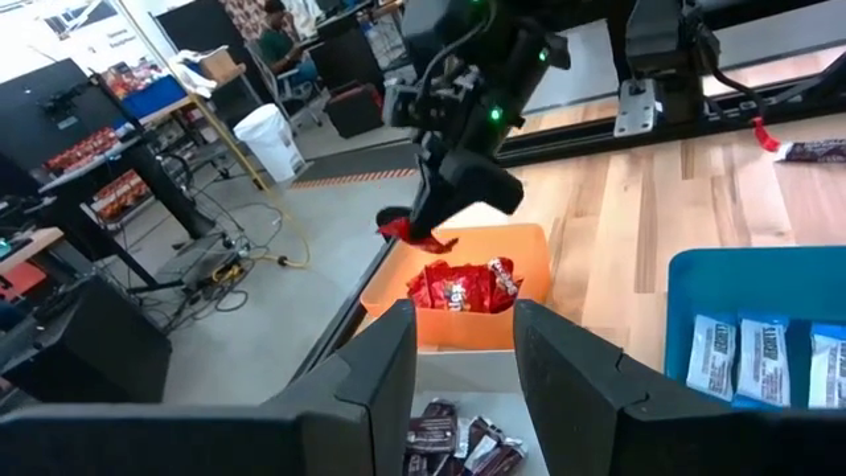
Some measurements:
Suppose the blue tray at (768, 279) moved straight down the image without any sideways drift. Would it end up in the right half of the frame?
yes

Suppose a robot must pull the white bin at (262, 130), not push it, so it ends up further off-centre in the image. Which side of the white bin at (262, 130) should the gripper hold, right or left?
left

